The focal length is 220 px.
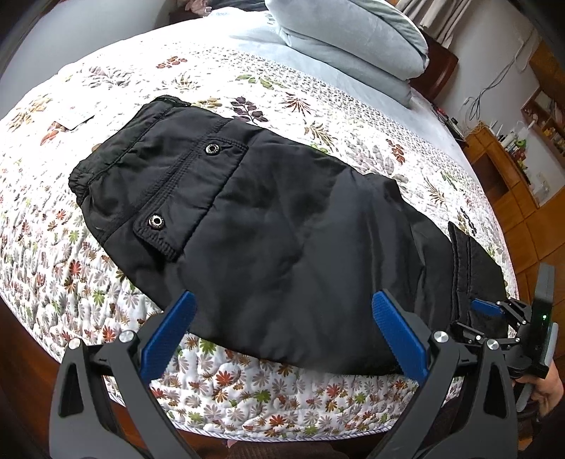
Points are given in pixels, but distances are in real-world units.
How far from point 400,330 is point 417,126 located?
94.2 cm

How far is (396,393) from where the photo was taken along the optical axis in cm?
18.4

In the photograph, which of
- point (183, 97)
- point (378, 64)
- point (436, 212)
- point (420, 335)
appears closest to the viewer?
point (420, 335)

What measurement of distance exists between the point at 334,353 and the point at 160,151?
235 mm

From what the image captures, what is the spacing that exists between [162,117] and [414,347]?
27.5 centimetres

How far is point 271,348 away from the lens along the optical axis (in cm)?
14.2

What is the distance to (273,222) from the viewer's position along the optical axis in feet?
0.622

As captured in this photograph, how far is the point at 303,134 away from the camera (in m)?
0.373

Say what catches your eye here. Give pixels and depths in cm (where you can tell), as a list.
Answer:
- wooden cabinet (512, 177)
- floral quilt (247, 381): 15.3 cm
- pillow (353, 39)

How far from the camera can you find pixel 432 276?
225 millimetres

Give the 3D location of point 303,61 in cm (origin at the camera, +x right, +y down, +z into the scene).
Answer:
(7.9, -65.8, 64.2)

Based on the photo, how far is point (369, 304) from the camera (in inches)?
7.08

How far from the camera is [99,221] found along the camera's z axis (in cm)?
11.6

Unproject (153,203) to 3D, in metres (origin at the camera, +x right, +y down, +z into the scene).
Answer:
(-0.105, -0.024, 0.152)

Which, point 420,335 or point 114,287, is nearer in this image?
point 420,335

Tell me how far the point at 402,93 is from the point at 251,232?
1.025 metres

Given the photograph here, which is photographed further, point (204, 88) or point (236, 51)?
point (236, 51)

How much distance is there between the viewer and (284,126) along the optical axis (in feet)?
1.198
